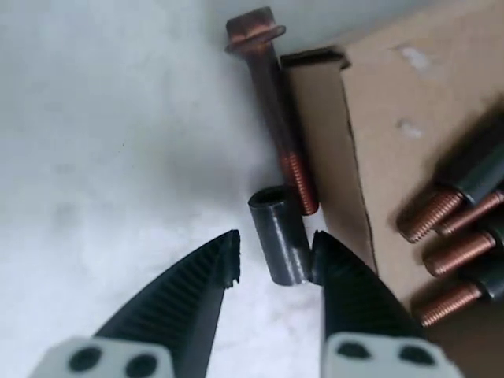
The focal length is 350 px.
Width of the sleeve please. Measure in cm. Approximately 1.7 cm
Tell me how long the sleeve is, end to end. Measure in cm. Approximately 3.8 cm
Find the distance between the cardboard box and the camera. Measure in cm. Approximately 14.1 cm
